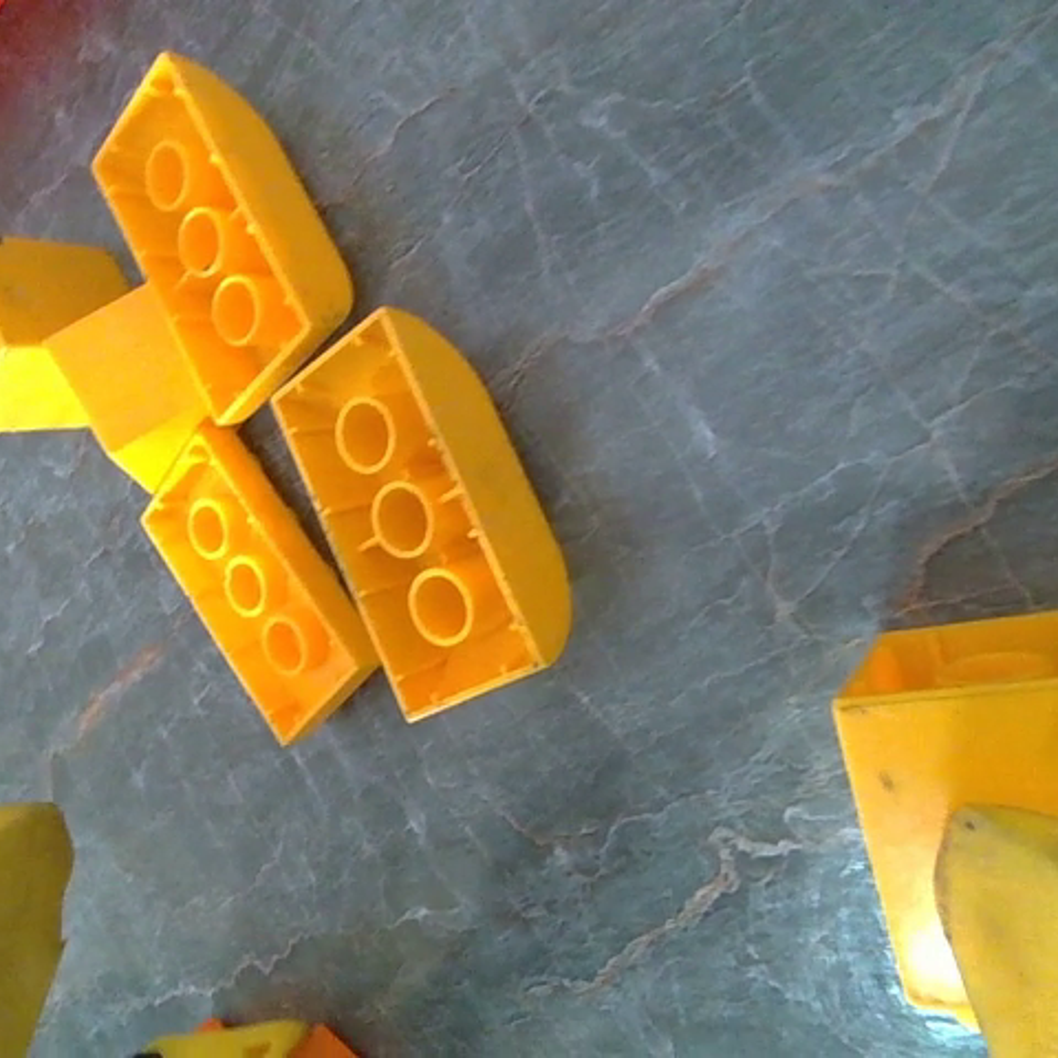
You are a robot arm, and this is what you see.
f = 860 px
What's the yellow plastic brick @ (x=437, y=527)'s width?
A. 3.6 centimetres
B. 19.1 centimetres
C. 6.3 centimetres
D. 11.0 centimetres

A.

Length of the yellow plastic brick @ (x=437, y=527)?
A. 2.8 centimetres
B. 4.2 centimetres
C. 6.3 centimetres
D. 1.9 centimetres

C.

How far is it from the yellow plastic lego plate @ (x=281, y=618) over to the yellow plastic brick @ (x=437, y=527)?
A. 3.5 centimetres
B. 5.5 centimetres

B.

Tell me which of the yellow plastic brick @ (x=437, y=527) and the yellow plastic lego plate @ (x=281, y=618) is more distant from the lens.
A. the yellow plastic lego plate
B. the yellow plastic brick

A.

